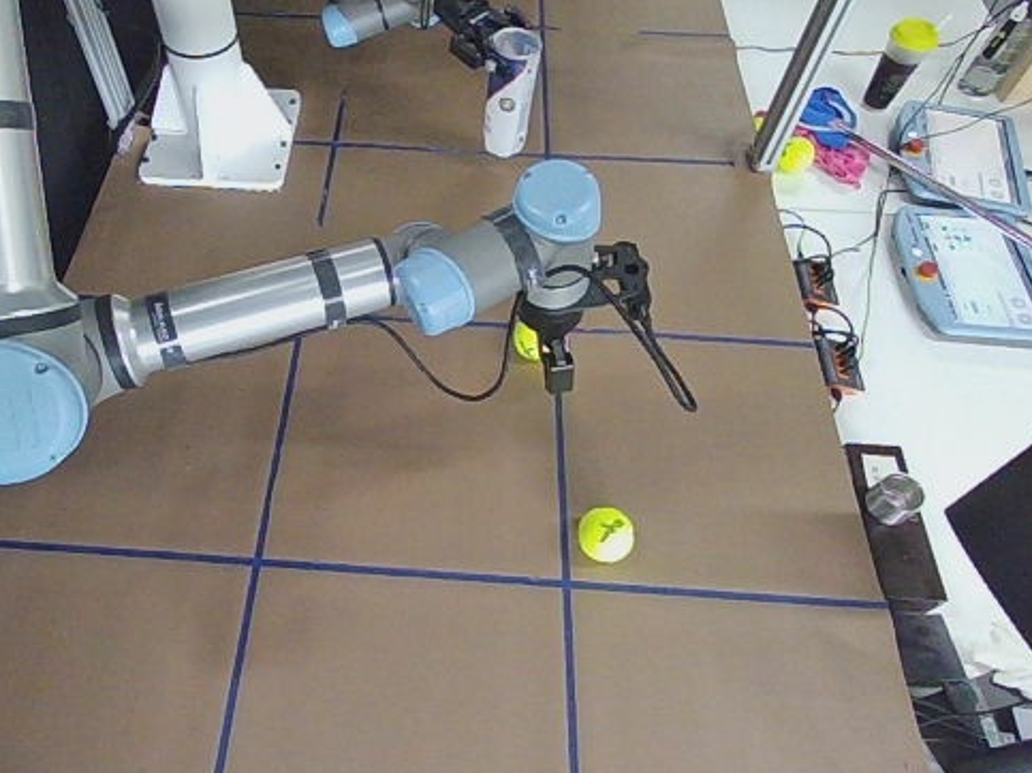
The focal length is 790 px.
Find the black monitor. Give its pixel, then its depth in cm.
(1030, 522), 87.8 cm
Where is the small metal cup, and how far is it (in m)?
(892, 500), 1.074 m
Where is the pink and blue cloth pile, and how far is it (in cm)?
(830, 118), 164.9 cm
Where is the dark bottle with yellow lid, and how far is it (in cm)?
(909, 39), 156.0 cm
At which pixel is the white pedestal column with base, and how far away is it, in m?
(214, 124), 1.372 m
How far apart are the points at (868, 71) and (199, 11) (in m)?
1.455
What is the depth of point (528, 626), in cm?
97.7
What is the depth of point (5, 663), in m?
0.951
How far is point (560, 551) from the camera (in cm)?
103.2
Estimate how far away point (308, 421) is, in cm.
114.2
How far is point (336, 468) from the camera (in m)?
1.096
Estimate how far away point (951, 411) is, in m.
1.269
